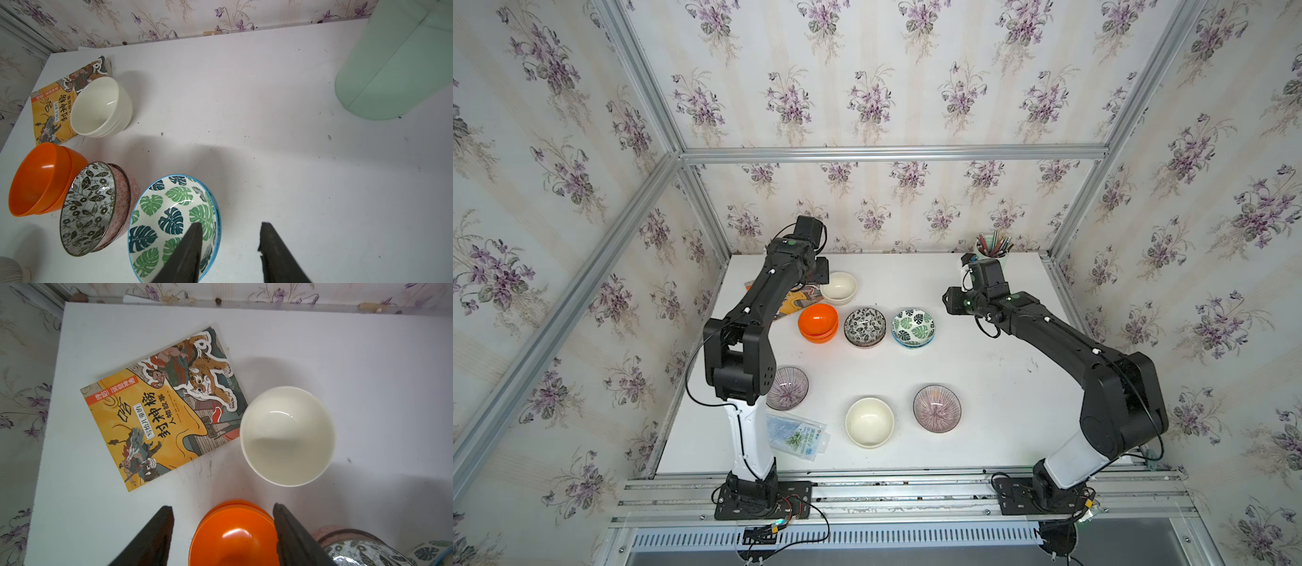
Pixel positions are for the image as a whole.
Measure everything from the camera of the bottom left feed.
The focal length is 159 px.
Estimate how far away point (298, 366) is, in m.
0.262
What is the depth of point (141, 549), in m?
0.064
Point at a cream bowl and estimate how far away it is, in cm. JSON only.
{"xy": [288, 436], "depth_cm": 25.3}
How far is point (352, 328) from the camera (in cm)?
26.2
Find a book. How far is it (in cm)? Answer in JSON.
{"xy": [159, 410], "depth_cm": 25.7}
